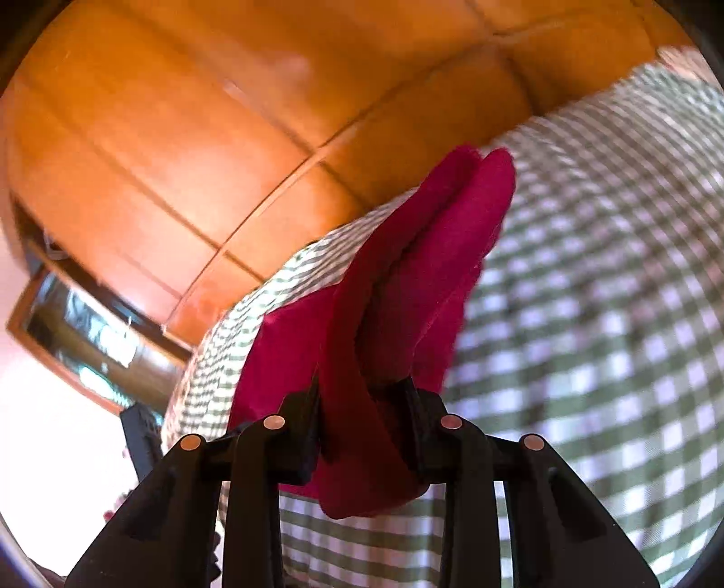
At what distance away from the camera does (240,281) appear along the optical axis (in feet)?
2.45

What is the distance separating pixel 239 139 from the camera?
426 mm

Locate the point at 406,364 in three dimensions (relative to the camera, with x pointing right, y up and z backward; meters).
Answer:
(0.017, -0.023, -0.106)

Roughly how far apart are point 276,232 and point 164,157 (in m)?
0.33

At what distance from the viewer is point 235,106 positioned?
36.8cm

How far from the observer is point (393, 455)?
0.251 feet

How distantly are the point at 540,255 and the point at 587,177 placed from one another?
0.395 ft

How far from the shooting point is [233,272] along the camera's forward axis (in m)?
0.73

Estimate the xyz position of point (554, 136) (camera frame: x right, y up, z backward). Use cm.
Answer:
(25.2, 22.0, -25.0)

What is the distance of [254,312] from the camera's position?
0.58 meters

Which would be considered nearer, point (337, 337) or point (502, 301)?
point (337, 337)

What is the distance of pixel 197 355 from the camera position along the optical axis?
74.5 cm

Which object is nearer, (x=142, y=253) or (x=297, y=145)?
(x=297, y=145)

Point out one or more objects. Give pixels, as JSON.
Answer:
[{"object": "checks", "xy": [611, 294]}, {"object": "worktop", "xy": [611, 317]}]

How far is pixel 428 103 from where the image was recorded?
358 mm

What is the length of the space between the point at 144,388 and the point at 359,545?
11.528 ft

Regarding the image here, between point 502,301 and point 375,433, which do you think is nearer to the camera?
point 375,433

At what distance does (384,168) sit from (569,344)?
42.8 cm
